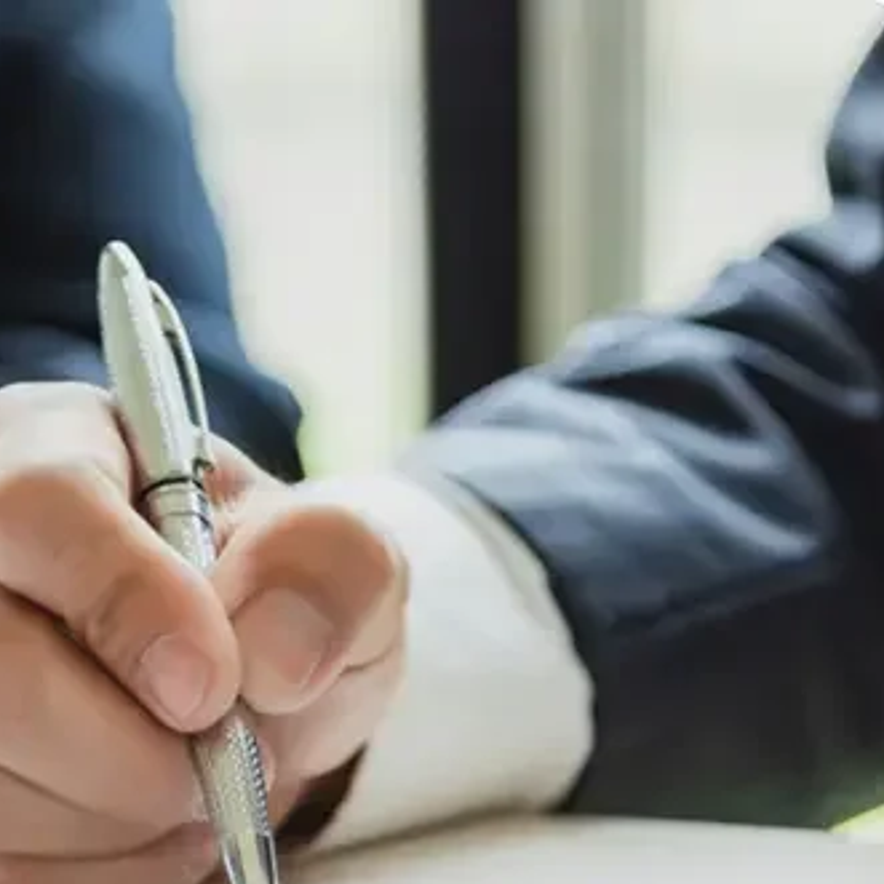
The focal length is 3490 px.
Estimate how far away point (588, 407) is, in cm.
75.9
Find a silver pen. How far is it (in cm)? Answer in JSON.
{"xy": [190, 532], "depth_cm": 61.8}
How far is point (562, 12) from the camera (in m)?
1.075
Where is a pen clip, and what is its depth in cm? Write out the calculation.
Position in the image: (188, 375)
Edges: (153, 281), (209, 471)
Size in pixels = √((209 − 153)² + (471 − 281)²) = 198 px
True size ≈ 3.7 cm
Depth = focal length × true size ÷ size in pixels = 3490 × 3.7 ÷ 198 = 65.2 cm
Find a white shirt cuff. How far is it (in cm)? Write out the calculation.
Position in the image: (466, 671)
Edges: (452, 484), (474, 815)
Size in pixels = √((474 − 452)² + (815 − 484)²) = 332 px
True size ≈ 6.8 cm
Depth = focal length × true size ÷ size in pixels = 3490 × 6.8 ÷ 332 = 71.5 cm
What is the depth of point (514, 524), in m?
0.727
